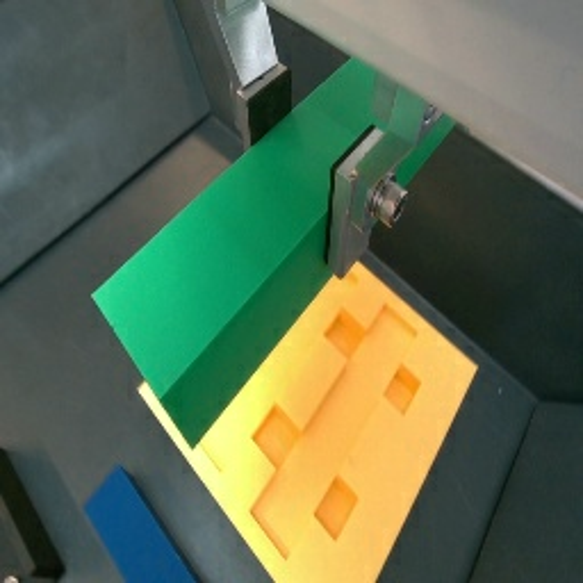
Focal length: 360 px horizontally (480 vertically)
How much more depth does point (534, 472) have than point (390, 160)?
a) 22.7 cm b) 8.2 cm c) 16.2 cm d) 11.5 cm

a

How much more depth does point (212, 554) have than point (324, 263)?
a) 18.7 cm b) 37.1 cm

a

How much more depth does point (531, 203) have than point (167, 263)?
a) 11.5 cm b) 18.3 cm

b

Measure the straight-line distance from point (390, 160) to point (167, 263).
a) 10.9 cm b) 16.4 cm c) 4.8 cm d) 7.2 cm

d

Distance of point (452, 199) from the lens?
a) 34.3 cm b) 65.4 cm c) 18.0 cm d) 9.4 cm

a

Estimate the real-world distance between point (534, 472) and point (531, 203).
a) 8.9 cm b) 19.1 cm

b

